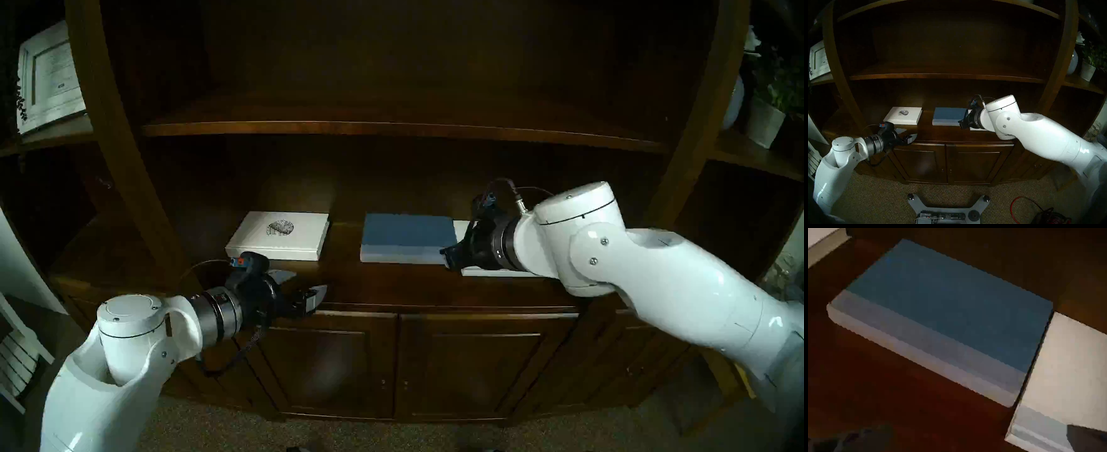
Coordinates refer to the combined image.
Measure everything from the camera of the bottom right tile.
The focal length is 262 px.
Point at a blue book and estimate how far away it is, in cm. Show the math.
Pixel: (949, 316)
Endpoints: (862, 274), (1034, 357)
Size in the image = sqrt((1034 - 862)**2 + (357 - 274)**2) = 191 px
Actual size ~ 23.9 cm
Distance = focal length * actual size / size in the image = 262 * 23.9 / 191 = 32.8 cm
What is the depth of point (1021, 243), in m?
0.314
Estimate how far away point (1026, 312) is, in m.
0.335
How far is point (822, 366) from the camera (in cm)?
28.1
